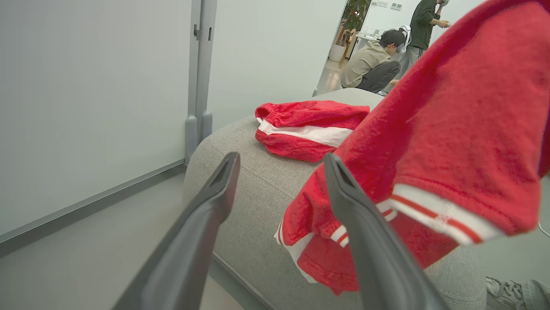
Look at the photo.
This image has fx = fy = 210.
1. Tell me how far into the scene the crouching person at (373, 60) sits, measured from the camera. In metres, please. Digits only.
2.009
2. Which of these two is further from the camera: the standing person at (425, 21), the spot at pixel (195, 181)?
standing person at (425, 21)
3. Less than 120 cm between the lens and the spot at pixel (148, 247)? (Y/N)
Y
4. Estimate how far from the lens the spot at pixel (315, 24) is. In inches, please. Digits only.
40.8
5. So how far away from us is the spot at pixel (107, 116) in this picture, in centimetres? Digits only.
46.3
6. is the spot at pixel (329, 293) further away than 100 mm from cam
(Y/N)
Y
